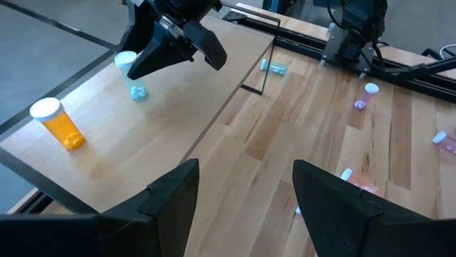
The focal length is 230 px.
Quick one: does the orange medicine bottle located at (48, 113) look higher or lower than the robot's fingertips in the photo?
higher

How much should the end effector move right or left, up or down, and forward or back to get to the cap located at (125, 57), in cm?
left by 14 cm, up by 4 cm, forward by 19 cm

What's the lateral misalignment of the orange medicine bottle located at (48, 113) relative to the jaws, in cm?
left by 19 cm

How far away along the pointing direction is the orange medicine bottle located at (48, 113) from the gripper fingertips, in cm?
12 cm

